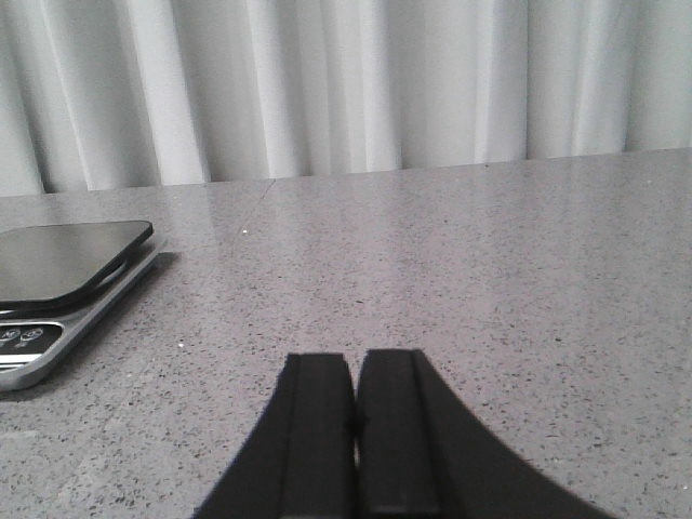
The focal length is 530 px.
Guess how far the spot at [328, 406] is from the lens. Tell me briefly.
Somewhere near 0.088 meters.
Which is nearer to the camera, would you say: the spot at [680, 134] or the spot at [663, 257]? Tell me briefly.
The spot at [663, 257], it seems.
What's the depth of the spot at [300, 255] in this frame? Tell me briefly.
0.453 meters.
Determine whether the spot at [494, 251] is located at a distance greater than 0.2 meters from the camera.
yep
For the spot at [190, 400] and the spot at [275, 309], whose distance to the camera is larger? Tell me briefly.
The more distant is the spot at [275, 309].
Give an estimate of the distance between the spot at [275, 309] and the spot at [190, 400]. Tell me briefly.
Approximately 0.099 meters.
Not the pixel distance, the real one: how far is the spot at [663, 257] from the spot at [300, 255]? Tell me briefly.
It's about 0.280 meters.
